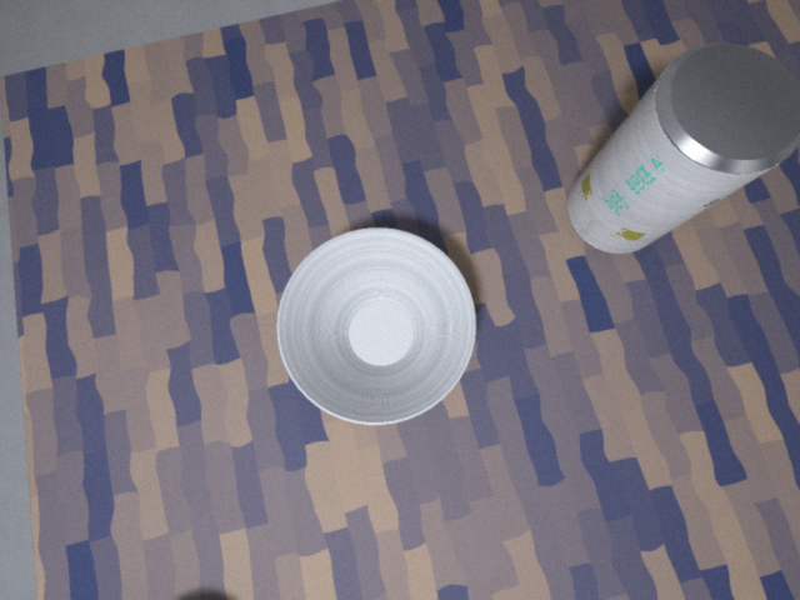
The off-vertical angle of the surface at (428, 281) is 34 degrees.
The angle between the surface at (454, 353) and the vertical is 34 degrees.
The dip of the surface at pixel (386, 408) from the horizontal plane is 56 degrees.
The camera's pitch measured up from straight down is 12 degrees.
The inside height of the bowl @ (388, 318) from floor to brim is 4.8 cm.
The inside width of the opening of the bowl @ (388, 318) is 10.9 cm.
